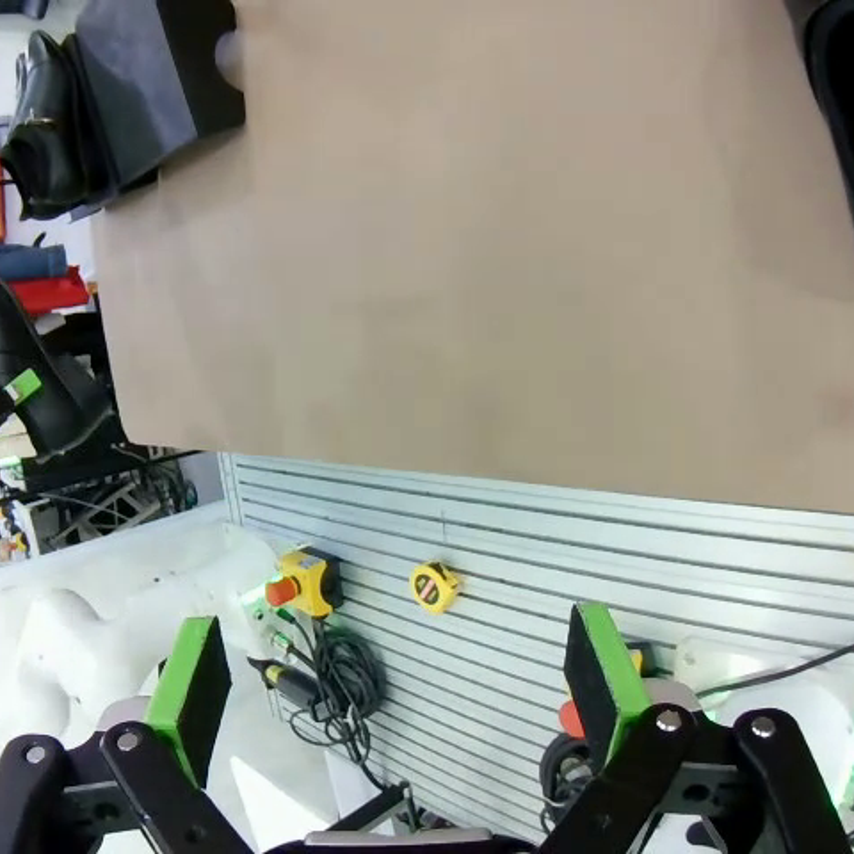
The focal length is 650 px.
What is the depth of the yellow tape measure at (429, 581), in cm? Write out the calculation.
True span ≈ 5.8 cm
Edges: (415, 567), (449, 601)
Span in the image = sqrt((449 - 415)^2 + (601 - 567)^2) = 48 px
Distance = focal length * true span / span in the image = 650 * 5.8 / 48 = 78.5 cm
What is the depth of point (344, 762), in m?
1.103
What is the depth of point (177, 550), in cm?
211.4
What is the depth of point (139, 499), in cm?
344.5
